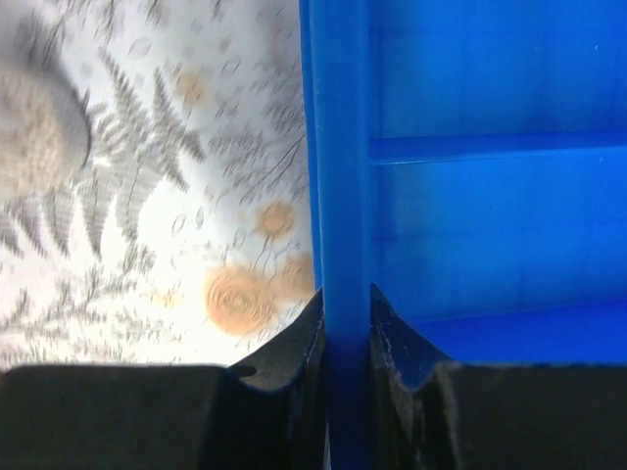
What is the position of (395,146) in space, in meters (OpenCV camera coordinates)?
(0.028, -0.030, 0.144)

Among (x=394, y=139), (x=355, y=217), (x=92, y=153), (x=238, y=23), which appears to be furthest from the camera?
(x=92, y=153)

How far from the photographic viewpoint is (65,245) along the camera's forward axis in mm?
252

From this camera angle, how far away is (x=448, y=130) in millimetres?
158

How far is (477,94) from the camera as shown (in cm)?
15.5

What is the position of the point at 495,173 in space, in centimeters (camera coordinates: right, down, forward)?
(7.5, -2.5, 16.8)

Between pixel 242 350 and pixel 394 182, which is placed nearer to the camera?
pixel 394 182

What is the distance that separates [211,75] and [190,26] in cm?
2.4

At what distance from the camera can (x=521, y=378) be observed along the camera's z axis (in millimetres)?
32

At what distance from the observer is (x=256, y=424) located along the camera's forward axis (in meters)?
0.046

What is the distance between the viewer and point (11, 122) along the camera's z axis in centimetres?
18.2

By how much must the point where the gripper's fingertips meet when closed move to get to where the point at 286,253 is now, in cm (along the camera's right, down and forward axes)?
(-2.8, -1.0, 9.8)

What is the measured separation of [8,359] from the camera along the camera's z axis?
27.6cm

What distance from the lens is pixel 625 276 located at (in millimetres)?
187

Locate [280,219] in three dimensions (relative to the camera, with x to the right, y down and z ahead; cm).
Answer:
(-1.8, -0.8, 24.1)

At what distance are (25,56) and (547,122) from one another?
24.7 cm

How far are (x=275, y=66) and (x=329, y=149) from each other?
149 mm

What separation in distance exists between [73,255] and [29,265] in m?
0.027

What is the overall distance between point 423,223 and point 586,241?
0.081 m

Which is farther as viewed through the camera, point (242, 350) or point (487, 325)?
point (242, 350)

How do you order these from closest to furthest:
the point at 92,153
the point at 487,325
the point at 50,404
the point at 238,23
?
the point at 50,404 → the point at 487,325 → the point at 238,23 → the point at 92,153

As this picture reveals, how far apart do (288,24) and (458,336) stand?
0.169 meters

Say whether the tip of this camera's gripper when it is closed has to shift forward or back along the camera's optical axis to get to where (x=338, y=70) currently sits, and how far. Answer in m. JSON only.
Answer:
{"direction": "back", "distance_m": 0.066}

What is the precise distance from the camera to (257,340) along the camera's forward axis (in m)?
0.264

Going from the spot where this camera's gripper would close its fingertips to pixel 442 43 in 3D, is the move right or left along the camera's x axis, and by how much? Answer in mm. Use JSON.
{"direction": "right", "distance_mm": 34}

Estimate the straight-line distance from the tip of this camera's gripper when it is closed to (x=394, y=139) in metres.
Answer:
0.059

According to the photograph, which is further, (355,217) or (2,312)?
(2,312)
